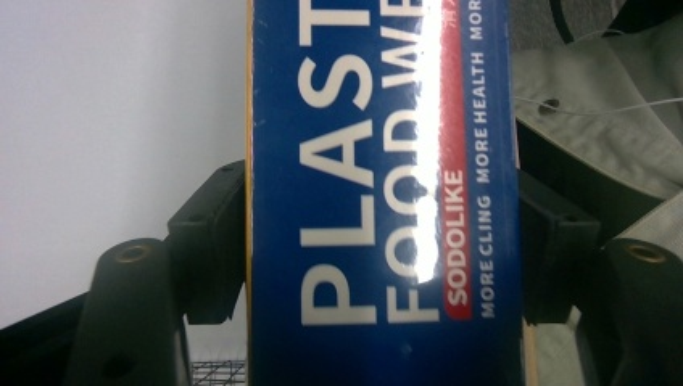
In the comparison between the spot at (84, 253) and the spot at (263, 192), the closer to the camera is the spot at (263, 192).
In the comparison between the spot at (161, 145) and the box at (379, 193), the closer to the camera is the box at (379, 193).
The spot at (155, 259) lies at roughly 71 millimetres from the camera.
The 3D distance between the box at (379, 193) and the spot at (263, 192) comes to 25 millimetres.
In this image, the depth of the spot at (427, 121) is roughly 77 millimetres.
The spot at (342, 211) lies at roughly 74 millimetres from the camera.
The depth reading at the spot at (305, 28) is 77 millimetres.
